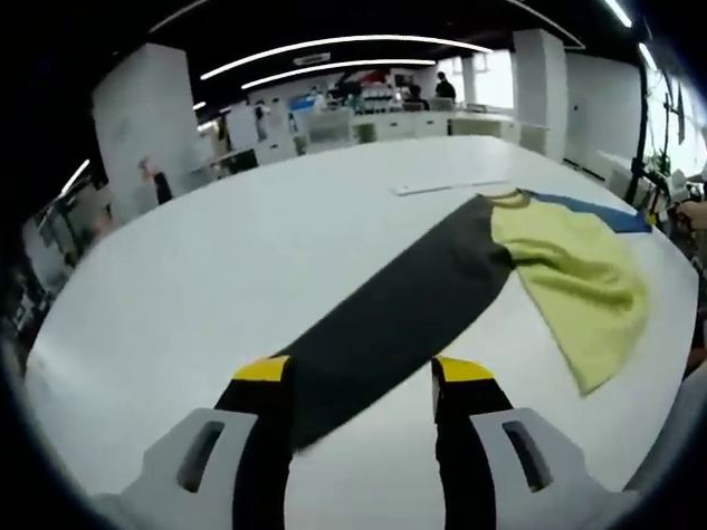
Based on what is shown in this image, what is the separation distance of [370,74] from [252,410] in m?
6.396

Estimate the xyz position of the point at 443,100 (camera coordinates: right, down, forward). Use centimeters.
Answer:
(138.2, -254.4, 282.8)

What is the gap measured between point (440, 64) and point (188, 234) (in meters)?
6.542

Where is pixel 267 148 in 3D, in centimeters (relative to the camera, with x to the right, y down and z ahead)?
(-84.0, -111.3, 198.6)

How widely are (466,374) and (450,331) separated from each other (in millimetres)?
123

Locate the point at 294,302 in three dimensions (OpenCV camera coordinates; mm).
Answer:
(-68, 43, 263)

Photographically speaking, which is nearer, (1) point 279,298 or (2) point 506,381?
(2) point 506,381

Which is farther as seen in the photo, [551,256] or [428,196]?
[428,196]

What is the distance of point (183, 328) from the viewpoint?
0.808 feet

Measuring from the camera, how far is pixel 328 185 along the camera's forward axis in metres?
0.566

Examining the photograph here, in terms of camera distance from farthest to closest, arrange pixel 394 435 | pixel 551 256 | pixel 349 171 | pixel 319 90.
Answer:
pixel 319 90
pixel 349 171
pixel 551 256
pixel 394 435

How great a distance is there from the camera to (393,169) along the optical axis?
1.987ft

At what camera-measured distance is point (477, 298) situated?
22.1 cm

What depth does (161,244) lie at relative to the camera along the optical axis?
1.613 feet

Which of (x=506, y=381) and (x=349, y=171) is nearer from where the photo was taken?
(x=506, y=381)

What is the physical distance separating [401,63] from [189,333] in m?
6.504

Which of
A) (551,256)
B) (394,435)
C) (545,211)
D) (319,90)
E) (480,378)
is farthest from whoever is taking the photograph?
(319,90)

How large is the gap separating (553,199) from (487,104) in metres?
5.286

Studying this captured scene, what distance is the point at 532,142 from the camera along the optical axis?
8.506 feet

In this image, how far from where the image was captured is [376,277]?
0.275m

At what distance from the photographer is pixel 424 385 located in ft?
0.543

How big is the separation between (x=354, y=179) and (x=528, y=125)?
348.8 cm

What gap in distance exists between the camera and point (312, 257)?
0.330 m
